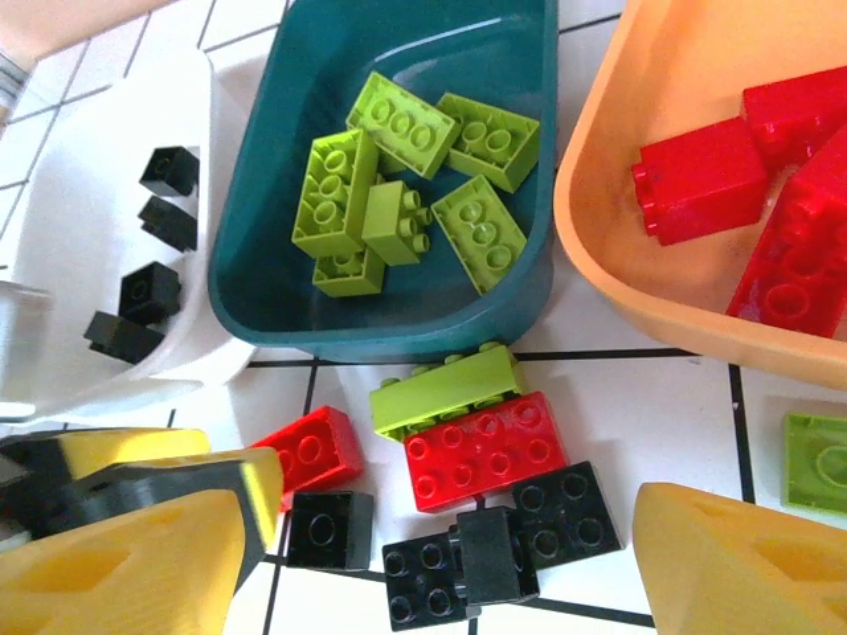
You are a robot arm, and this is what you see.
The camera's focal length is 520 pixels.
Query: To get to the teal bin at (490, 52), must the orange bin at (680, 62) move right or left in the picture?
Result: Left.
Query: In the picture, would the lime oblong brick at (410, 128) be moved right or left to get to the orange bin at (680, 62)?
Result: Right.
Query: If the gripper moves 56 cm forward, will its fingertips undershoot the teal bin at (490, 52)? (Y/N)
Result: N.
